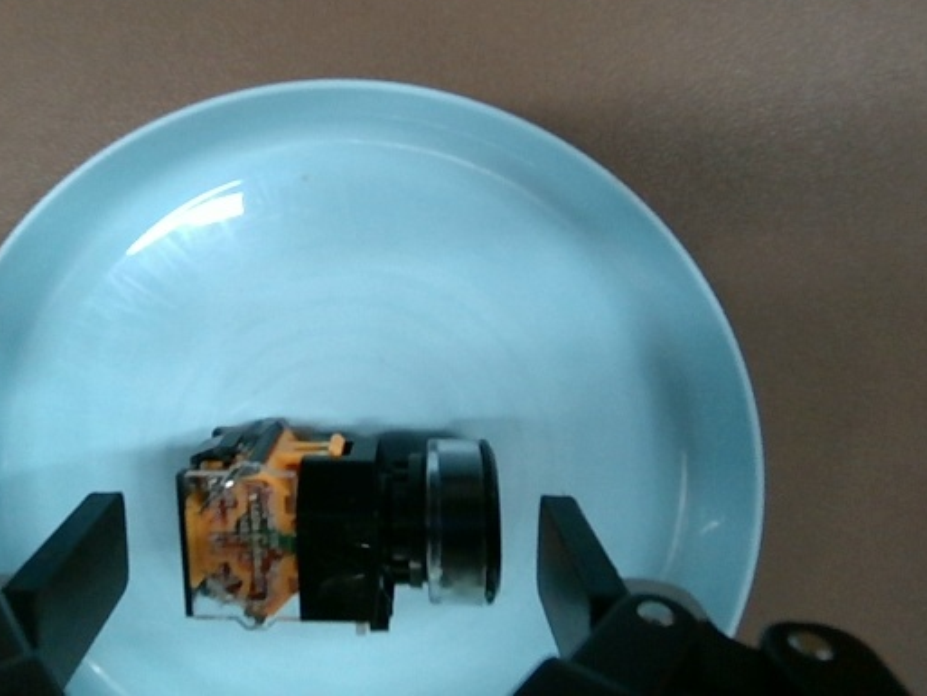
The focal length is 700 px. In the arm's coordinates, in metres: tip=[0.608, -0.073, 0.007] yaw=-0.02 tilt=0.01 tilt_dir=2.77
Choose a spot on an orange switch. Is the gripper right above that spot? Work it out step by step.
Orange switch: at (337, 536)
Where the gripper would land: (332, 534)
Error right in the picture ≈ 0.003 m
Error up in the picture ≈ 0.011 m
Picture right, in the arm's axes = (cos(yaw), sin(yaw)) = (cos(-0.02), sin(-0.02)) = (1.000, -0.020)
Picture up, in the arm's axes = (-sin(yaw), cos(yaw)) = (0.020, 1.000)
Move = error right × picture right + error up × picture up = 0.003 × (1.000, -0.020) + 0.011 × (0.020, 1.000) = (0.003, 0.011) m
New position = tip + move = (0.608, -0.073) + (0.003, 0.011) = (0.611, -0.062) m
Length of the move = √(0.003² + 0.011²) = 0.011 m
Lined up (within 0.02 m)? 0.011 < 0.02, so yes
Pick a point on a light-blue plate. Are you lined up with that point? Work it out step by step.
Light-blue plate: at (337, 190)
Where the gripper would land: (332, 534)
Error right in the picture ≈ 0.003 m
Error up in the picture ≈ 0.080 m
Picture right, in the arm's axes = (cos(yaw), sin(yaw)) = (cos(-0.02), sin(-0.02)) = (1.000, -0.020)
Picture up, in the arm's axes = (-sin(yaw), cos(yaw)) = (0.020, 1.000)
Move = error right × picture right + error up × picture up = 0.003 × (1.000, -0.020) + 0.080 × (0.020, 1.000) = (0.005, 0.080) m
New position = tip + move = (0.608, -0.073) + (0.005, 0.080) = (0.613, 0.007) m
Length of the move = √(0.005² + 0.080²) = 0.080 m
Lined up (within 0.02 m)? 0.080 ≥ 0.02, so no
